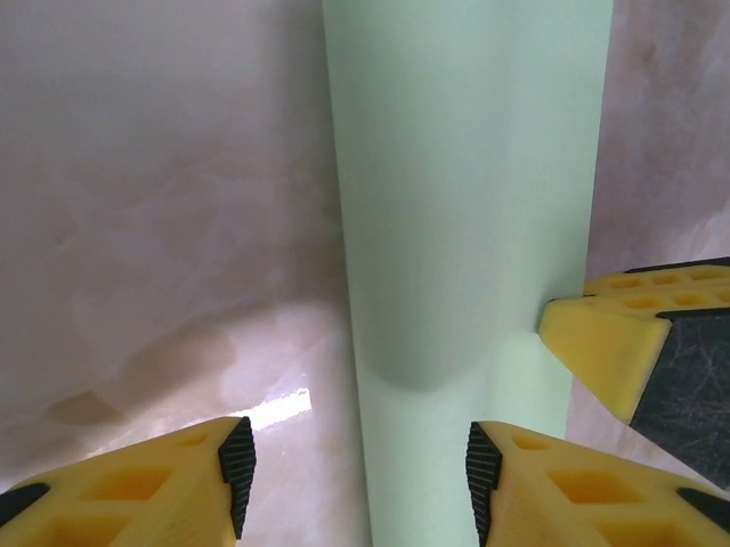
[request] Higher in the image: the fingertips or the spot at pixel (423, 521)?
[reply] the fingertips
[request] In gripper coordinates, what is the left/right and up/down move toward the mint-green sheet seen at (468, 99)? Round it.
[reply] right 0.02 m, then up 0.06 m
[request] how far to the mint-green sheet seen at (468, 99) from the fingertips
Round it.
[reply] 0.08 m
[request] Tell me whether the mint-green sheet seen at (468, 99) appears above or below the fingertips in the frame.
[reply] above
